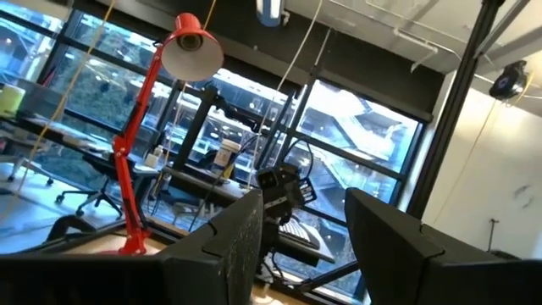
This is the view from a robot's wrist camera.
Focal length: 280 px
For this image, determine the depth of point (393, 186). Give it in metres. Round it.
about 3.5m
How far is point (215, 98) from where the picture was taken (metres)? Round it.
about 1.2m
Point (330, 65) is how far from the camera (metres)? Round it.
about 3.4m
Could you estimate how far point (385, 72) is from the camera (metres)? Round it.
about 3.4m
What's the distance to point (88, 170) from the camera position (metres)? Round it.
about 3.2m
